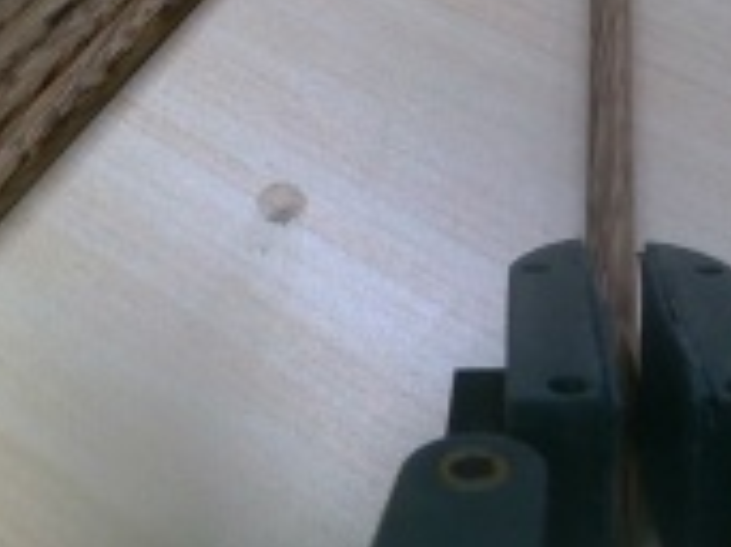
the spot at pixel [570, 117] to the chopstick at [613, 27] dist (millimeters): 17
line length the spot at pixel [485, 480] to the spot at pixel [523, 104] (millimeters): 73
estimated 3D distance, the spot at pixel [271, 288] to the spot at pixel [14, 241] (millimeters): 36
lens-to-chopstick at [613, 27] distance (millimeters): 132
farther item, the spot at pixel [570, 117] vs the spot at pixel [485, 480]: spot at pixel [570, 117]
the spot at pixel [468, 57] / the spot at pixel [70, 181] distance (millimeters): 58
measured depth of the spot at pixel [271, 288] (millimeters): 123
